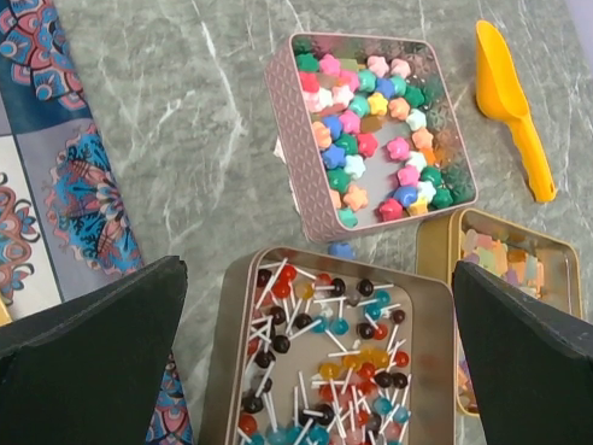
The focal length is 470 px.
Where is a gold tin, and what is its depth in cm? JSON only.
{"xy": [433, 343], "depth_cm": 40.9}
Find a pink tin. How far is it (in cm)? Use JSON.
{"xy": [323, 226], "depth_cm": 38.0}
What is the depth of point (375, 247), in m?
0.440
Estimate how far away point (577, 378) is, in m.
0.073
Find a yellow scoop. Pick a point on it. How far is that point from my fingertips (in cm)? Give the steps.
Where the fingertips would meet: at (318, 270), depth ≈ 14.9 cm
Yellow scoop: at (500, 95), depth ≈ 53.1 cm
Ahead = object depth - fingertip depth = 53.1 - 14.9 = 38.2 cm
Right of the fingertips ≈ 19.1 cm
Down from the fingertips ≈ -15.1 cm
Distance = √(ahead² + right² + down²) = √(38.2² + 19.1² + (-15.1)²) = 45.3 cm
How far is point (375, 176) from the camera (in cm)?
45.7
